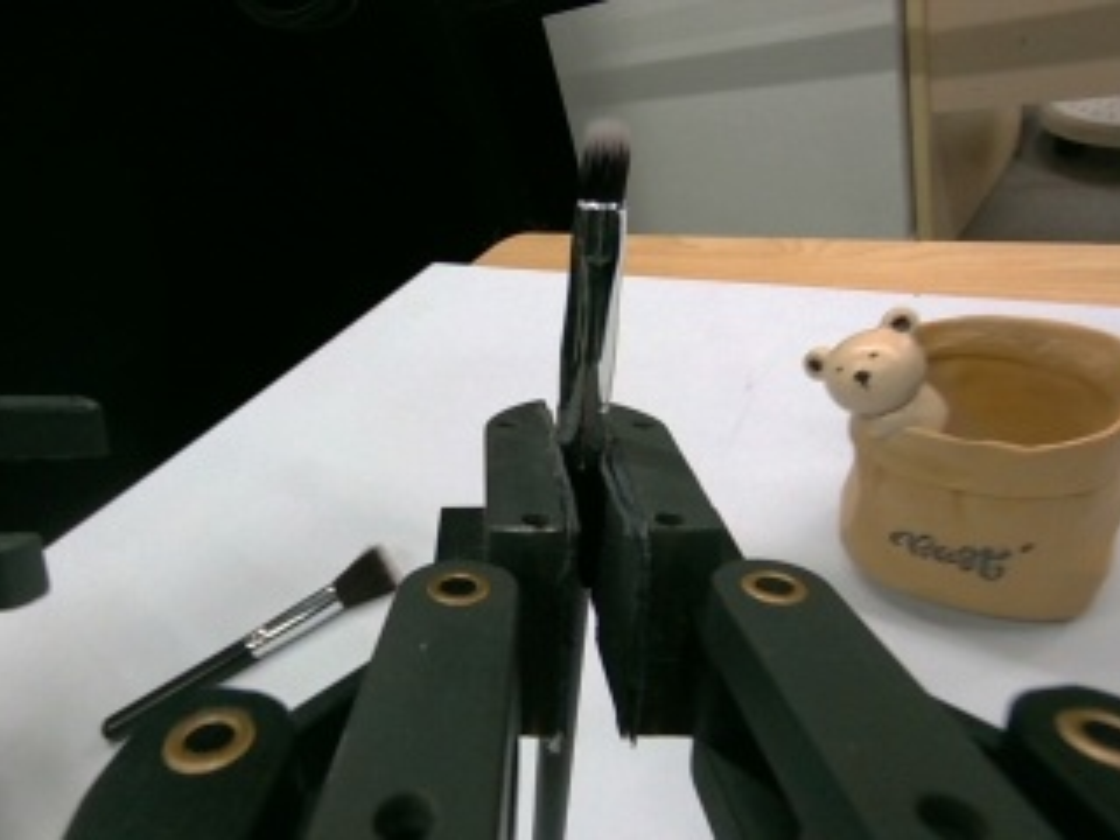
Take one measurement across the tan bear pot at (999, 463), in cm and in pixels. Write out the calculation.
Real span: about 9.6 cm
Edges: (955, 606), (984, 317)
Span in pixels = sqrt((984 - 955)^2 + (606 - 317)^2) = 290 px
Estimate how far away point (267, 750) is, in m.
0.054
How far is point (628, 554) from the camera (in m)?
0.082
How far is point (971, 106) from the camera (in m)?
1.280
